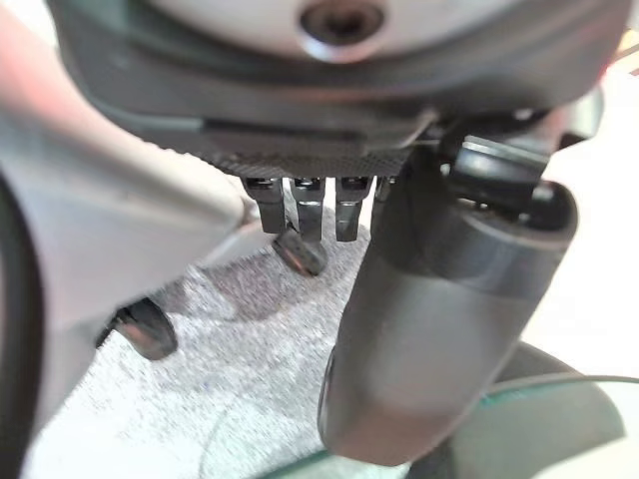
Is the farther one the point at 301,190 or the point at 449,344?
the point at 301,190

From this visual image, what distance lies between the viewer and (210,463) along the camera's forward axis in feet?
2.018

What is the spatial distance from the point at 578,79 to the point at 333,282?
1.828ft

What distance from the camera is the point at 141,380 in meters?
0.580

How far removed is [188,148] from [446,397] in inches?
3.30

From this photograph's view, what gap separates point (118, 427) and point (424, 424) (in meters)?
0.737

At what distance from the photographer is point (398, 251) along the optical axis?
0.065 m

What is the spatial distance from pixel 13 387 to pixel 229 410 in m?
0.537

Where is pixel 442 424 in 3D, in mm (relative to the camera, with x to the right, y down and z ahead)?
(30, 47, 84)

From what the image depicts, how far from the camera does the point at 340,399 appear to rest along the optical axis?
0.312 ft

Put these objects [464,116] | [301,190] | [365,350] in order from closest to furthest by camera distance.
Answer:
[464,116] → [365,350] → [301,190]

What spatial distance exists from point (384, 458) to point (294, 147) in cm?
10.5

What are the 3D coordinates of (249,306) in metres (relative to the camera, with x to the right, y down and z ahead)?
(-0.162, 0.102, 0.579)

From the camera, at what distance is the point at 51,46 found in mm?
109

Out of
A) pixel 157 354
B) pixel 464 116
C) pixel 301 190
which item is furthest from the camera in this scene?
pixel 157 354

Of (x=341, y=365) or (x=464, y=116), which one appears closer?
(x=464, y=116)

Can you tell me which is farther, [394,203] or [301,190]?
[301,190]

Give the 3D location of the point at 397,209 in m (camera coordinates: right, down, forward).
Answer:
(0.014, -0.010, 0.066)

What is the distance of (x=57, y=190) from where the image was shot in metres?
0.114

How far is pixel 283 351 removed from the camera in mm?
598

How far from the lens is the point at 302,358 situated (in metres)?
0.601

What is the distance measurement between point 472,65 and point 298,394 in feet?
2.146

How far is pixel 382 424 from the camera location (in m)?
0.090
